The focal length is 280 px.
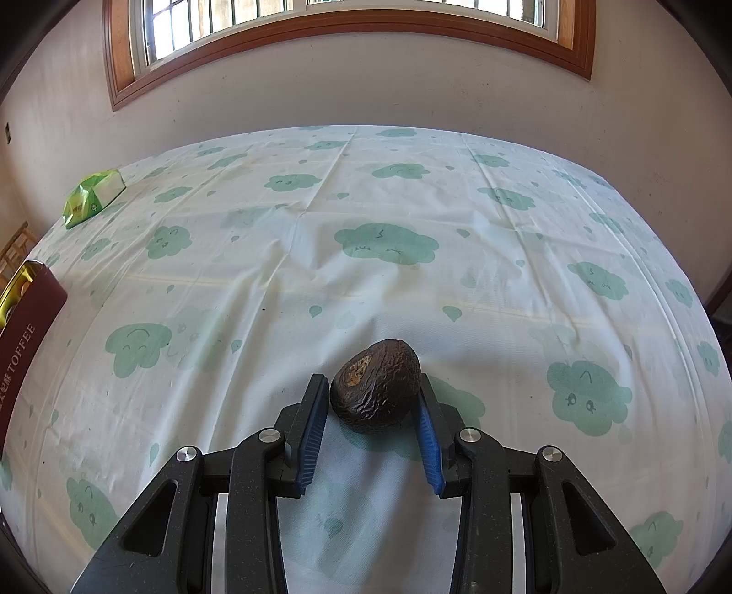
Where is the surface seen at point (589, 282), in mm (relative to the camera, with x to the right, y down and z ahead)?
(180, -22, 175)

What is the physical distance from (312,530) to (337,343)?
9.2 cm

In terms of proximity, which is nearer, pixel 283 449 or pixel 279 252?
pixel 283 449

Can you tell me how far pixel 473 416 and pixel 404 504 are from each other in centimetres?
5.1

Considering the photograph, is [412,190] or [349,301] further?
[412,190]

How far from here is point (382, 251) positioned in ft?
0.630

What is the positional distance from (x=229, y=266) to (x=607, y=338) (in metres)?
0.274

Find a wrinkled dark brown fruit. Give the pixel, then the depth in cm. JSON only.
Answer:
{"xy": [376, 391], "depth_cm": 9.8}

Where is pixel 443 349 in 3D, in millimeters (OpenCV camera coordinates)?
(39, 21, 142)

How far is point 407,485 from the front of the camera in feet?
0.325

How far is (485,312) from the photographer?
0.157m

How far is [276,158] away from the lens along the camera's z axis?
1.083ft

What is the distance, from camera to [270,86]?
536 mm

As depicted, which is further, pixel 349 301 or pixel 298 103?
pixel 298 103

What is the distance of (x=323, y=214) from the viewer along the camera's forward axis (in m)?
0.225

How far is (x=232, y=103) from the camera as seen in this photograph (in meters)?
0.570

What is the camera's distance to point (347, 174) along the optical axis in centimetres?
28.0

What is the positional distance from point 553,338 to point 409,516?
0.128 meters
